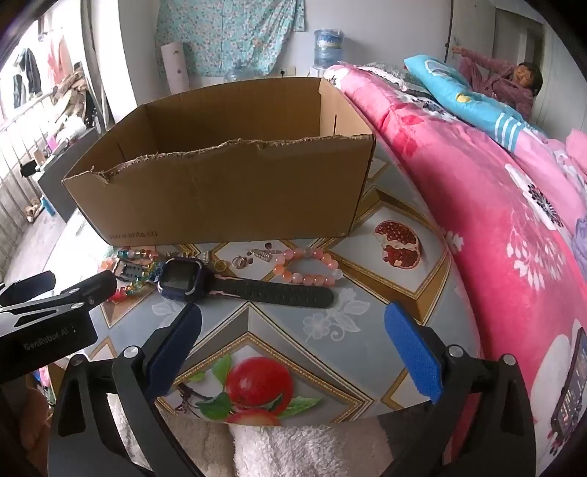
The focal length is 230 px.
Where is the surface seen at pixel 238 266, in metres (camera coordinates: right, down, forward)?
(-0.050, 0.022, 0.213)

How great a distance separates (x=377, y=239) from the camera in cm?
22.9

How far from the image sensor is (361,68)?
664 mm

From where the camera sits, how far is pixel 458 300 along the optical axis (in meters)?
0.18

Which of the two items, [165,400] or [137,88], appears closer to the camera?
[165,400]

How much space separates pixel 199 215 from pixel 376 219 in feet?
0.62

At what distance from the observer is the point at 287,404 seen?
5.45 inches

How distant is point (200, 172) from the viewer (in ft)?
0.51

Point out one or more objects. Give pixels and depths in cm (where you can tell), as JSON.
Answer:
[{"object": "watch strap", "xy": [278, 291], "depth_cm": 19.3}, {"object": "pink floral quilt", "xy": [495, 204]}, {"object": "phone", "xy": [572, 389]}, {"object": "pink bead bracelet", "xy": [312, 268]}, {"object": "white towel", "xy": [300, 447]}]

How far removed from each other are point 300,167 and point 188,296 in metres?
0.14

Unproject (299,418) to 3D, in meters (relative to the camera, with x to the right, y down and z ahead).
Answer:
(0.006, 0.131, 0.132)

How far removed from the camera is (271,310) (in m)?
0.19

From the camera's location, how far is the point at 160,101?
280mm

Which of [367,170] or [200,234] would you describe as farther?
[200,234]

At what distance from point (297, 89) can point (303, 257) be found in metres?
0.26

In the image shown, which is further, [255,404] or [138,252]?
[138,252]

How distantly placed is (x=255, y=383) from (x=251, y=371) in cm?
1.1

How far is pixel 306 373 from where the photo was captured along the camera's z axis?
0.15 m
